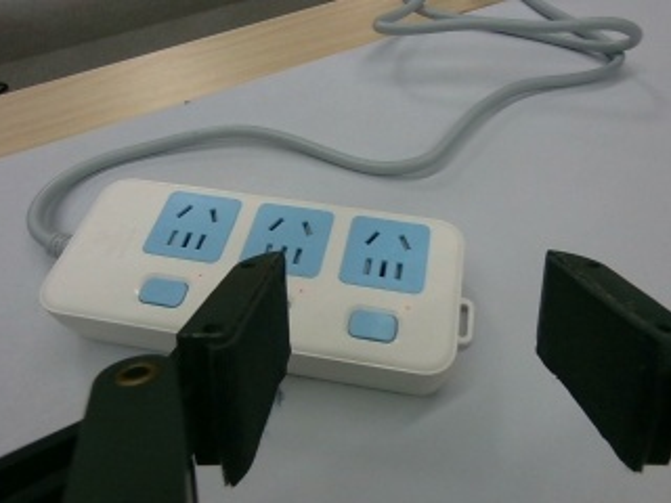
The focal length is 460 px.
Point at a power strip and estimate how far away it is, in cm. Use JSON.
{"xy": [382, 313], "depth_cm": 17.4}
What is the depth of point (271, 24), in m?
0.38
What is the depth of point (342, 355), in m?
0.17
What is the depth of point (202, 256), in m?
0.19
